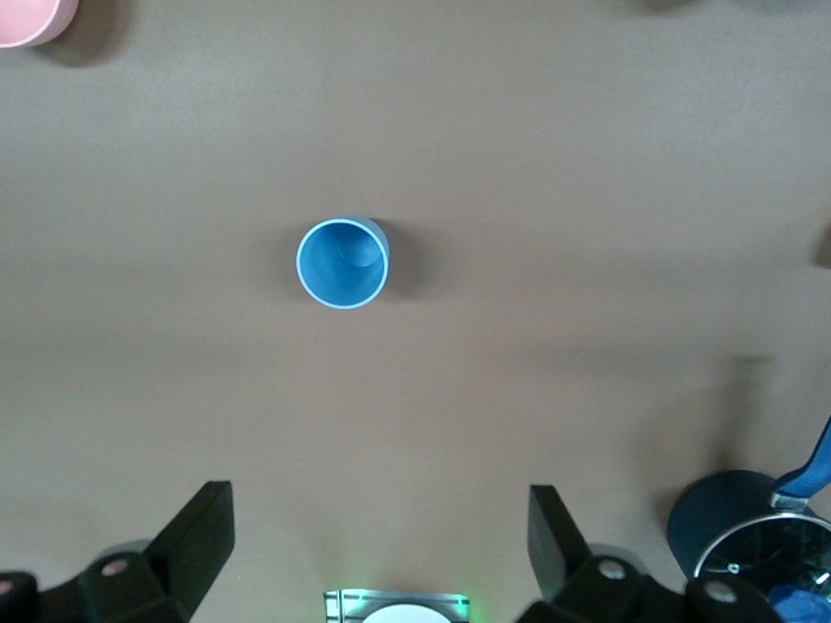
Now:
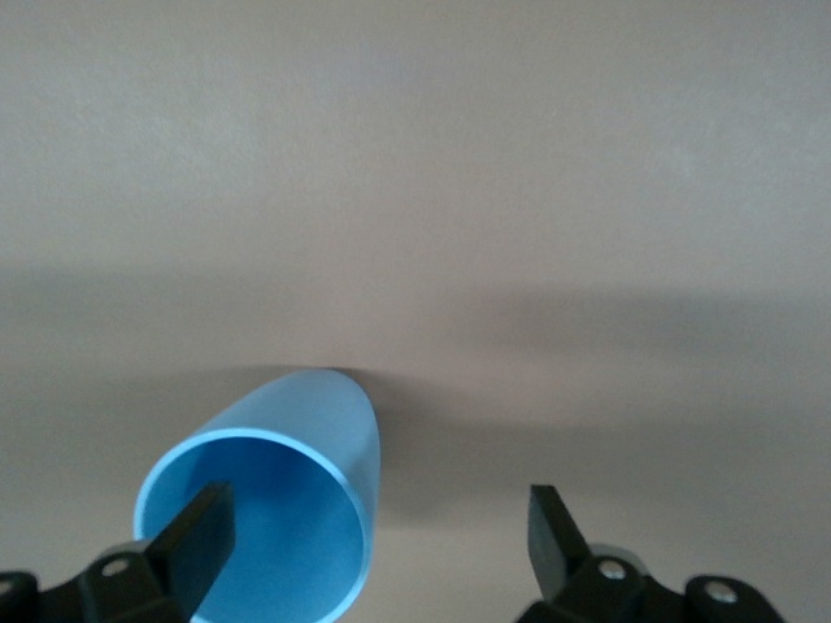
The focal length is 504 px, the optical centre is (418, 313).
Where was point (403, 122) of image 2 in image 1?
[391, 90]
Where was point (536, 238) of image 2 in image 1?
[459, 145]
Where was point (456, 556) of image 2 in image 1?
[430, 314]
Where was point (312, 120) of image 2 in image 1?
[347, 91]
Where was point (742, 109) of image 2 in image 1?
[554, 76]
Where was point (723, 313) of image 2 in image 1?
[554, 179]
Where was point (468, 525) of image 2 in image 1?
[435, 297]
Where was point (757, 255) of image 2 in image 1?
[568, 148]
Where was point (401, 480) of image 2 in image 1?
[400, 275]
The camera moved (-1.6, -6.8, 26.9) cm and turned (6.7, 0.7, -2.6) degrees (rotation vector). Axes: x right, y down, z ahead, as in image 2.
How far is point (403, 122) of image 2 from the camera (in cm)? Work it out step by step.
Same point in image 1: (391, 90)
Lens distortion: small
With the camera's turn undone = (391, 90) rotated by (-6.7, -0.7, 2.6) degrees = (395, 156)
Parallax in y = 156 - 122 = 34 px
Pixels from centre = 156 - 313 = -157 px
Depth = (focal length * move down - pixels from centre * move ahead) / parallax = (504 * (-6.8) - (-157) * 26.9) / 34 = (-3427.2 - (-4223.3)) / 34 = 796.1 / 34 = 23.4 cm
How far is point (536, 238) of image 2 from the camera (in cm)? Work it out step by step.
Same point in image 1: (459, 145)
Lens distortion: small
With the camera's turn undone = (459, 145) rotated by (-6.7, -0.7, 2.6) degrees = (458, 210)
Parallax in x = 458 - 536 = -78 px
Pixels from centre = 458 - 418 = 40 px
Depth = (focal length * move right - pixels from centre * move ahead) / parallax = (504 * (-1.6) - 40 * 26.9) / (-78) = (-806.4 - 1076) / (-78) = -1882.4 / (-78) = 24.1 cm
